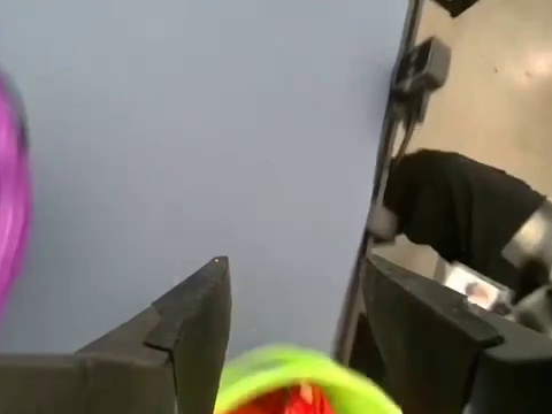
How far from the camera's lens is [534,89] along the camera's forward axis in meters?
2.092

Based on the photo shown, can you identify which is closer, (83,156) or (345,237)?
(83,156)

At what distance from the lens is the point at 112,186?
0.260m

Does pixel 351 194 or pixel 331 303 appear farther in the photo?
pixel 351 194

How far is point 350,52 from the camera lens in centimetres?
38.3

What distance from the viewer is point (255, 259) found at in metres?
0.301

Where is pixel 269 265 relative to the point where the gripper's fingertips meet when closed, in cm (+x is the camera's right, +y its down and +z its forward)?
(-1.1, 2.7, 19.6)

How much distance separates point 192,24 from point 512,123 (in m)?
2.095

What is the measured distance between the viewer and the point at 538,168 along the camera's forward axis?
199.7 cm

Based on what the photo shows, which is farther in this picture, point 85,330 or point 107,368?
point 85,330

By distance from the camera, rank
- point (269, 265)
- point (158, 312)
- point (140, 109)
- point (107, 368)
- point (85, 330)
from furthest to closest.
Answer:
point (269, 265) > point (140, 109) > point (85, 330) > point (158, 312) > point (107, 368)

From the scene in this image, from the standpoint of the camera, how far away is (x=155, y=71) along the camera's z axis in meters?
0.287

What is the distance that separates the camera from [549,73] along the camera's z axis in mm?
2195

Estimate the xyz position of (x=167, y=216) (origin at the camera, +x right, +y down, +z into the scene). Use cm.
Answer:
(-8.1, 0.7, 27.4)

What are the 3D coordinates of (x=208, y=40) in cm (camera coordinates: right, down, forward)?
(-5.7, -14.0, 31.3)

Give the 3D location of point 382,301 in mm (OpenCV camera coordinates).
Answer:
(24, 22, 87)

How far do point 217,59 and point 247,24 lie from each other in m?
0.049

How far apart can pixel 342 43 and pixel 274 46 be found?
0.080m

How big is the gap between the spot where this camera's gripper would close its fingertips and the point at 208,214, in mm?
189

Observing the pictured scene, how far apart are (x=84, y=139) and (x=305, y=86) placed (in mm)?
198

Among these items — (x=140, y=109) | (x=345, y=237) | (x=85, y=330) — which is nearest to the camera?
(x=85, y=330)

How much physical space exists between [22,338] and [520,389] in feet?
0.864

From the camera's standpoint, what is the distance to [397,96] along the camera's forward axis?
0.384 m

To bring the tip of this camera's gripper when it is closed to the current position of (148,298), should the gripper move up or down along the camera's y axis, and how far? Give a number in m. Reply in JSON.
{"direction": "down", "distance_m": 0.045}

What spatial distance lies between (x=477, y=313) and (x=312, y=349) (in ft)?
0.852

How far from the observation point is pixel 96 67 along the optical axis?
26.7 centimetres

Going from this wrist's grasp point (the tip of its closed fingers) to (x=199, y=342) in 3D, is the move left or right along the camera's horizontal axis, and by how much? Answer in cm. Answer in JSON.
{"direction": "left", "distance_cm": 2.0}
